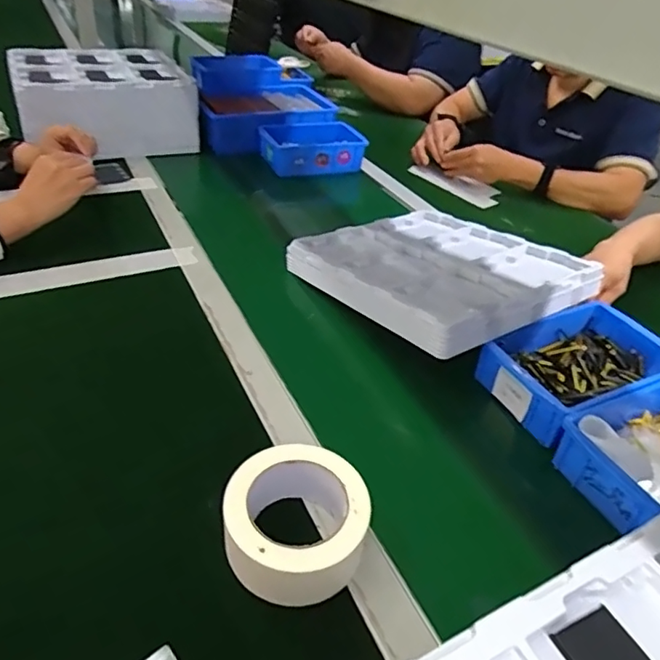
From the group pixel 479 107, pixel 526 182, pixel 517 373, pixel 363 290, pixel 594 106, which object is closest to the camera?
pixel 517 373

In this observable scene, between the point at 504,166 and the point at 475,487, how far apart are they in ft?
2.118

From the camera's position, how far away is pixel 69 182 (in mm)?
782

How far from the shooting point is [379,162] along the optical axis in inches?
46.99

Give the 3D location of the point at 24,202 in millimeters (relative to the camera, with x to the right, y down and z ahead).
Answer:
(-449, -187, 785)

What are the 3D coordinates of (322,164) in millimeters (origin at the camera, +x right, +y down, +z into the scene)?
(-15, -324, 1055)

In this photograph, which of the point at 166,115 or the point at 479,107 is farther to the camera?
the point at 479,107

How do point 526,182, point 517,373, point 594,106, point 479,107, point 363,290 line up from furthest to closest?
point 479,107
point 594,106
point 526,182
point 363,290
point 517,373

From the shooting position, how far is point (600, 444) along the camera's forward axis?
1.566 feet

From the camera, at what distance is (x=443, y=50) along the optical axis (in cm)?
140.2

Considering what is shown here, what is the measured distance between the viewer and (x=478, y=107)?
1302 millimetres

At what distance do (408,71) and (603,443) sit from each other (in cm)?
122.6

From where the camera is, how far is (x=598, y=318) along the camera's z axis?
0.671 m

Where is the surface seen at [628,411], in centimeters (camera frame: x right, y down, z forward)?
(30.4, 8.3, 55.9)

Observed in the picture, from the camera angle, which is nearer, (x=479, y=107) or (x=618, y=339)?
(x=618, y=339)

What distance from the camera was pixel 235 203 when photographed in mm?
1149

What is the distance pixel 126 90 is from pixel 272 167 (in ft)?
1.048

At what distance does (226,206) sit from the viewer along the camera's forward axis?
1155mm

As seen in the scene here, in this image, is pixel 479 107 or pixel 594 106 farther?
pixel 479 107

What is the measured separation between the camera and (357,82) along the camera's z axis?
4.739ft

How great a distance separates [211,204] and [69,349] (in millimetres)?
609

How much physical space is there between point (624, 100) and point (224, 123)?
0.791 metres

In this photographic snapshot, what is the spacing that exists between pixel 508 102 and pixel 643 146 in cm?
36.5
